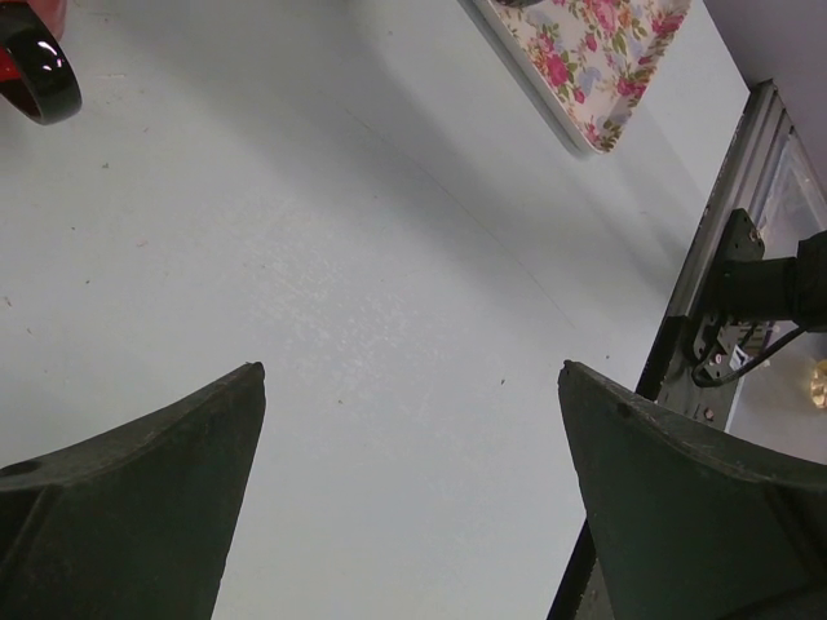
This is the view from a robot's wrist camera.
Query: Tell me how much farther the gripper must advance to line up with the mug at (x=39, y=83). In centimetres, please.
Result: The mug at (x=39, y=83): 8.0 centimetres.
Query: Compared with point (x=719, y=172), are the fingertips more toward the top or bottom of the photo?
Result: The fingertips are nearer the bottom of the photo than point (x=719, y=172).
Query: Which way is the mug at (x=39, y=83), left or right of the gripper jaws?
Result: Should be left.
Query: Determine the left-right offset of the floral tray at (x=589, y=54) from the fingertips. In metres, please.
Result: My estimate is 0.151 metres right.
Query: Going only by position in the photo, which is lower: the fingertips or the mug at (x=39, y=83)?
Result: In the photo, the fingertips appear lower than the mug at (x=39, y=83).
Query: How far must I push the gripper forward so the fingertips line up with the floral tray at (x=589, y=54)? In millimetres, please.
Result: About 362 millimetres, forward only.
